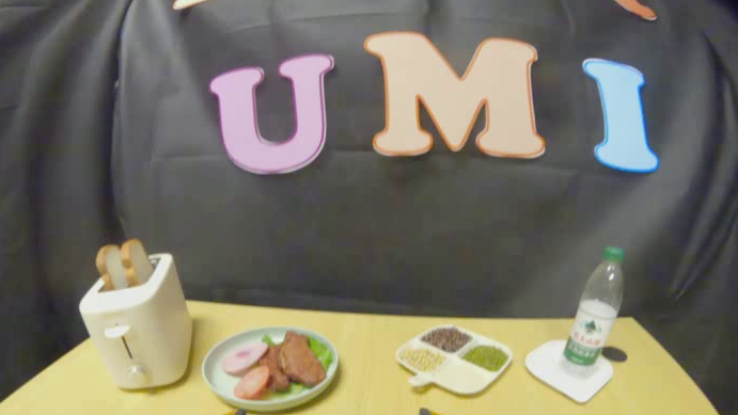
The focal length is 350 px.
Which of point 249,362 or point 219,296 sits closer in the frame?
point 249,362

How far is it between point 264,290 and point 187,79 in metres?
0.665

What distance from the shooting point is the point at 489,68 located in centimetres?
66.8

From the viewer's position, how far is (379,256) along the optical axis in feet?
2.492

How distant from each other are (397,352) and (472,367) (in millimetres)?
122

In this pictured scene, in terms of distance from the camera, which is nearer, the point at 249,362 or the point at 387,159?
the point at 249,362

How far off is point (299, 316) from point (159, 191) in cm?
54.2

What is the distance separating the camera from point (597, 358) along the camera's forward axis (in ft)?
1.298

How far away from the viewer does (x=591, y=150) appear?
0.653 metres

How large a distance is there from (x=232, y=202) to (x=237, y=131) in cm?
19.4

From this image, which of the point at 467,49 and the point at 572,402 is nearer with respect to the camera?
the point at 572,402

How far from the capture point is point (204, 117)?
2.521 feet

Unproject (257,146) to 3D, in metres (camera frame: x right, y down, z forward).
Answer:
(-0.245, -0.168, 0.763)

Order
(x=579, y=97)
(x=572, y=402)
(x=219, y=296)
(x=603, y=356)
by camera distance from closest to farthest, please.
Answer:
1. (x=572, y=402)
2. (x=603, y=356)
3. (x=579, y=97)
4. (x=219, y=296)

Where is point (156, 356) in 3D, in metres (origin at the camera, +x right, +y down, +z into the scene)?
(-0.309, 0.230, 0.391)

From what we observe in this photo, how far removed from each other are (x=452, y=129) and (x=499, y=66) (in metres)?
0.206

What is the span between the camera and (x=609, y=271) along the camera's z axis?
407 mm

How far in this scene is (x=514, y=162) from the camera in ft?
2.257

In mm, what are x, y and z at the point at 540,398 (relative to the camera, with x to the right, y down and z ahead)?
(247, 281, 370)

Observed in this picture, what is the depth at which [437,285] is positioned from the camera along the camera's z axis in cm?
74.6

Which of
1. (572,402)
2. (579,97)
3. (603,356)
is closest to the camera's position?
(572,402)

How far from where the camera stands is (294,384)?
41.5cm

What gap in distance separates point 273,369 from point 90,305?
28.7 cm
